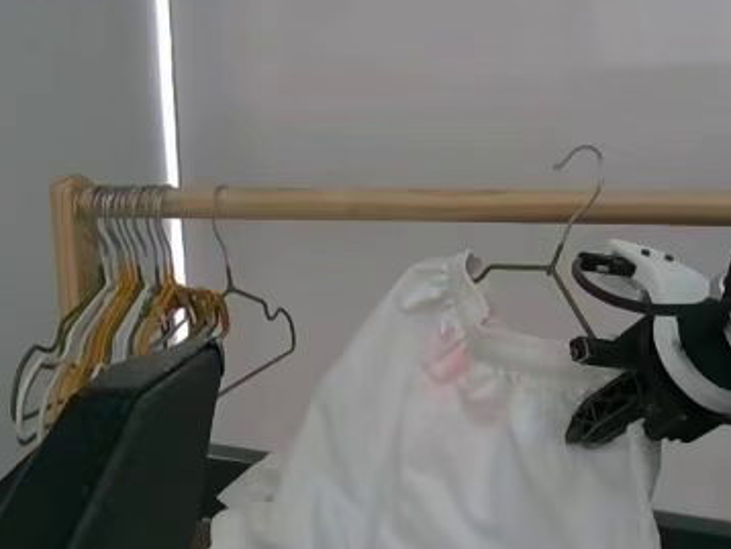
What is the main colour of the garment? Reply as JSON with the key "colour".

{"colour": "white"}

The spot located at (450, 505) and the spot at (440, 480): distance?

0.020 metres.

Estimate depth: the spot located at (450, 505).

0.549 metres.

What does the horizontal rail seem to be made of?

The rail seems to be made of wood.

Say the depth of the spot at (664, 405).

0.414 metres.

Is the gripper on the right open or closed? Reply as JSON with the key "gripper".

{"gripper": "closed"}

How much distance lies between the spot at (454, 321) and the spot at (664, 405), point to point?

0.220 metres.

